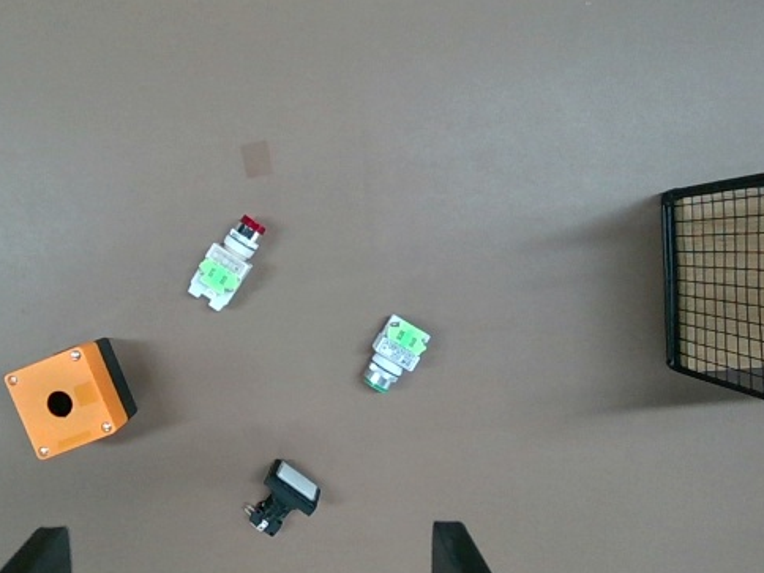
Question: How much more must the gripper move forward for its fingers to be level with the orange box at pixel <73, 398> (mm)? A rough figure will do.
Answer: 328 mm.

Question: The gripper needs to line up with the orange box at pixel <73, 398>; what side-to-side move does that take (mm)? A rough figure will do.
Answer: Left by 169 mm.

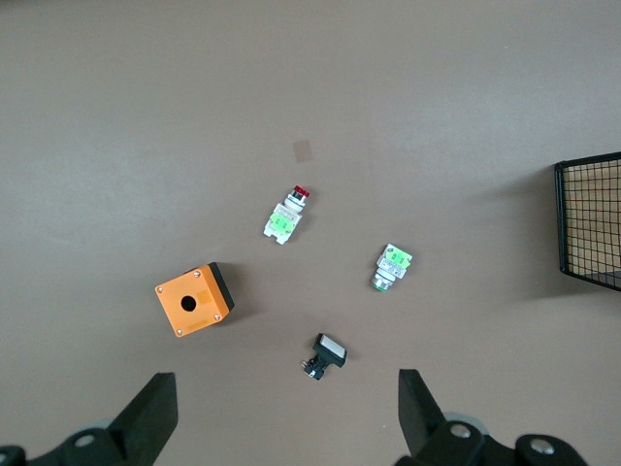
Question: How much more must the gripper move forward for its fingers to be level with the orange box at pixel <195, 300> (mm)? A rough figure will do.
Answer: 338 mm.

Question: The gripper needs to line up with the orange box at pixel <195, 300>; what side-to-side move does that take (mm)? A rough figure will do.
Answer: Left by 149 mm.

